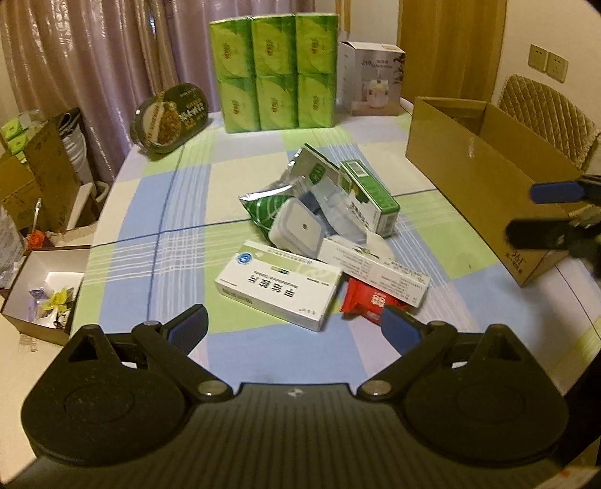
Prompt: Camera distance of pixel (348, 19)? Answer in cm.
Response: 83.1 cm

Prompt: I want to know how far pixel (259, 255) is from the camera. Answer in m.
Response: 0.315 m

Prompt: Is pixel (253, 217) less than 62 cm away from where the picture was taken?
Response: yes

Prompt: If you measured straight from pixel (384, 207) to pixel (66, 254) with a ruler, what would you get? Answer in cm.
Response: 79.4 cm

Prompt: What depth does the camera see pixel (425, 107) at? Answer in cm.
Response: 39.8 cm

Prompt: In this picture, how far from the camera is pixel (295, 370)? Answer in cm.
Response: 24.5 cm

